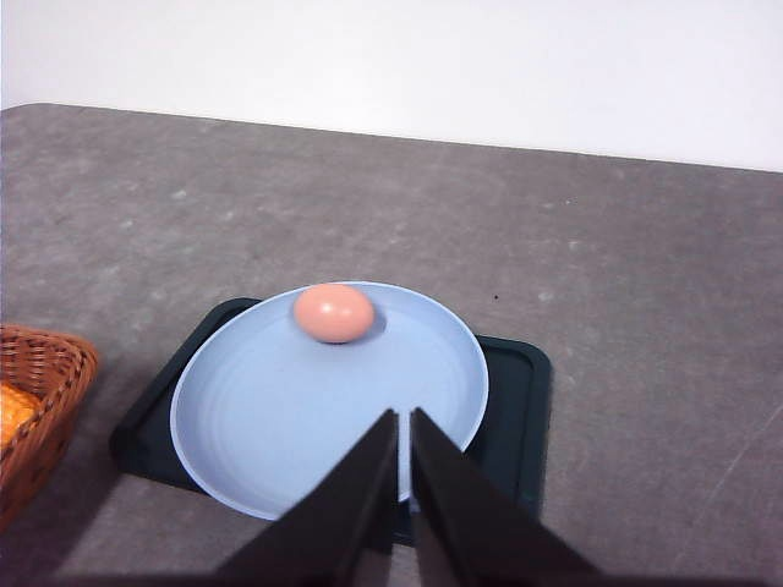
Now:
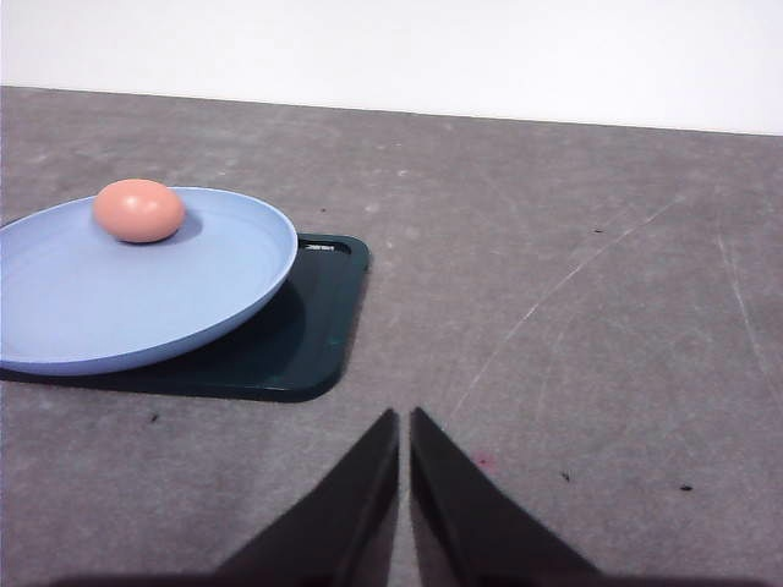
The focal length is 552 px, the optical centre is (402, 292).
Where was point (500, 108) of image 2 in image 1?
[681, 151]
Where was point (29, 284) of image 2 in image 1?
[244, 389]
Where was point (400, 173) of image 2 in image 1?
[572, 244]
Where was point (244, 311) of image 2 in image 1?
hidden
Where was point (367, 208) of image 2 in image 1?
[541, 296]
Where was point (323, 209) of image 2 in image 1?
[496, 296]
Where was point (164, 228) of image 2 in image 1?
[356, 333]
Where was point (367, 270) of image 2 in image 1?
[549, 388]
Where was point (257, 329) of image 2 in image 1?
hidden
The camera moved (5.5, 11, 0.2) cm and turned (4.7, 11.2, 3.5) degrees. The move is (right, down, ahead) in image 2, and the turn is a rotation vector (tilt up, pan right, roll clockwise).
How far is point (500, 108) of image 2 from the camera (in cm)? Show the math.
Match in image 1: (681, 151)
Lens distortion: small
Corrected for the turn = (681, 151) rotated by (-4.7, -11.2, -3.5) degrees = (546, 195)
Parallax in y = 195 - 108 = 87 px
Pixels from centre = 195 - 292 = -97 px
Depth = (focal length · move down - pixels from centre · move ahead) / parallax = (552 · 11 - (-97) · 0.2) / 87 = (6072 - (-19.4)) / 87 = 6091.4 / 87 = 70.0 cm
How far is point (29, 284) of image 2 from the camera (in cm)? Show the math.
Match in image 1: (244, 389)
Lens distortion: small
Corrected for the turn = (244, 389) rotated by (-4.7, -11.2, -3.5) degrees = (123, 460)
Parallax in y = 460 - 284 = 176 px
Pixels from centre = 460 - 292 = 168 px
Depth = (focal length · move down - pixels from centre · move ahead) / parallax = (552 · 11 - 168 · 0.2) / 176 = (6072 - 33.6) / 176 = 6038.4 / 176 = 34.3 cm
